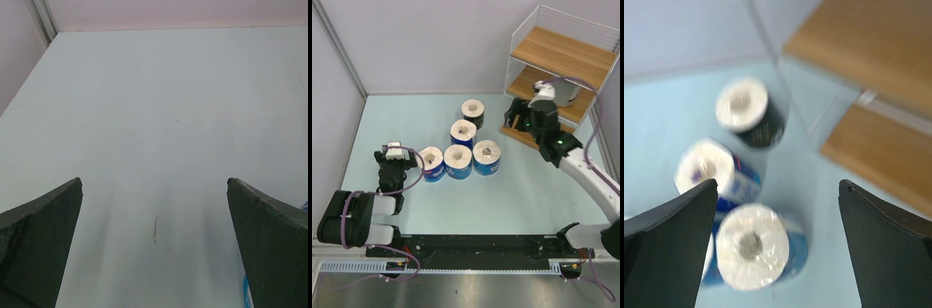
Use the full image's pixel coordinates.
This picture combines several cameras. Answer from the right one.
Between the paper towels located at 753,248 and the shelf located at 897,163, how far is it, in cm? I'd say 25.3 cm.
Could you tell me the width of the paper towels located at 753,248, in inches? Roughly 4.8 in.
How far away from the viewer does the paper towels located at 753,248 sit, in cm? The paper towels located at 753,248 sits about 33.3 cm away.
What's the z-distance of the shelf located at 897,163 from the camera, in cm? It's roughly 39.2 cm from the lens.
